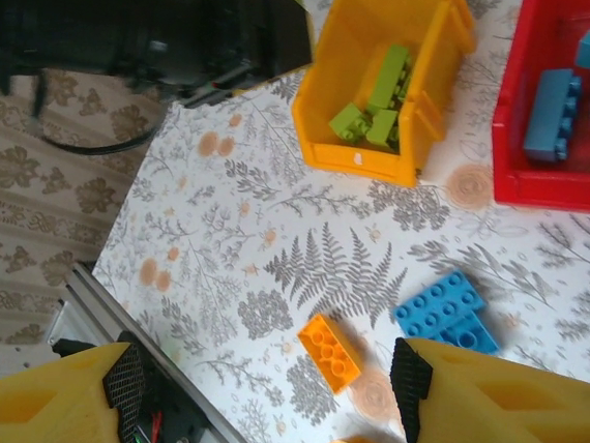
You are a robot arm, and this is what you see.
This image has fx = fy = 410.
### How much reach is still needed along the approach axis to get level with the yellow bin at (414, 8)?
About 0.349 m.

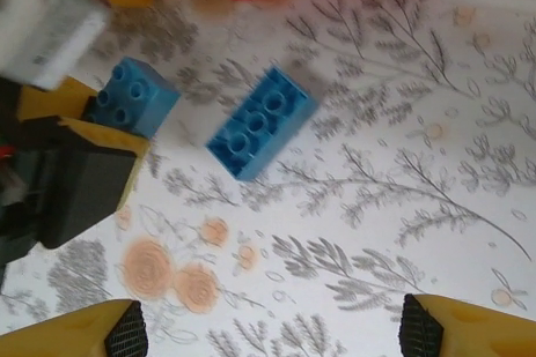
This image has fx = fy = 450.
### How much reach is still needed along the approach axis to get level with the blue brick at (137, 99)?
About 0.149 m.

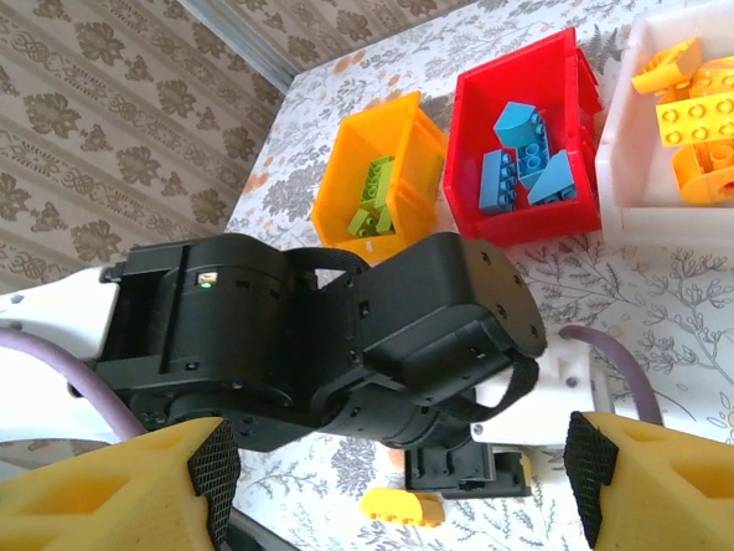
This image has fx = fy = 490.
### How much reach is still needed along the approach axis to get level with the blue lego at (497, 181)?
About 0.370 m.

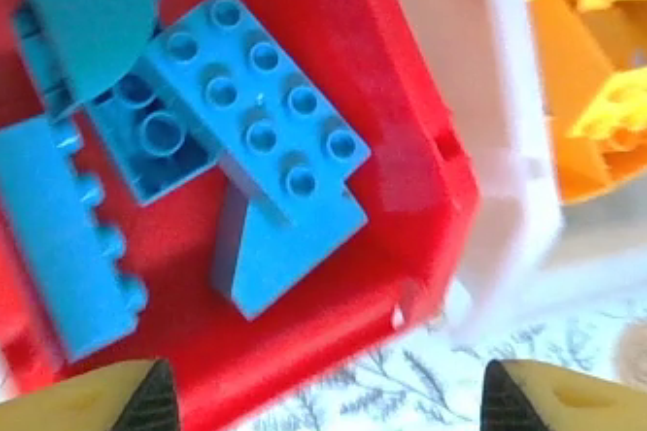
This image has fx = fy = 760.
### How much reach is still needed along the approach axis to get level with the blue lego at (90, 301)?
About 0.090 m.

